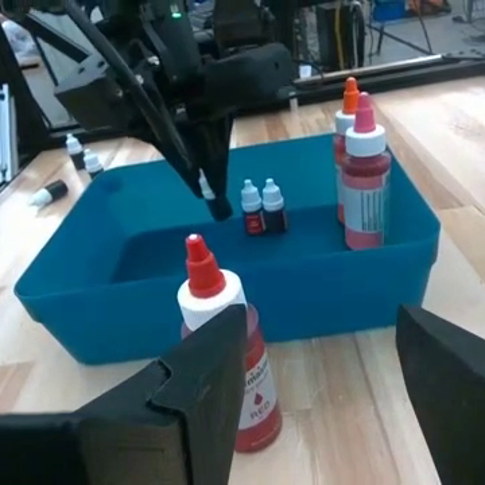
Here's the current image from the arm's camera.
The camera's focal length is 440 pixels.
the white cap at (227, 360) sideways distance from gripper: left by 2 cm
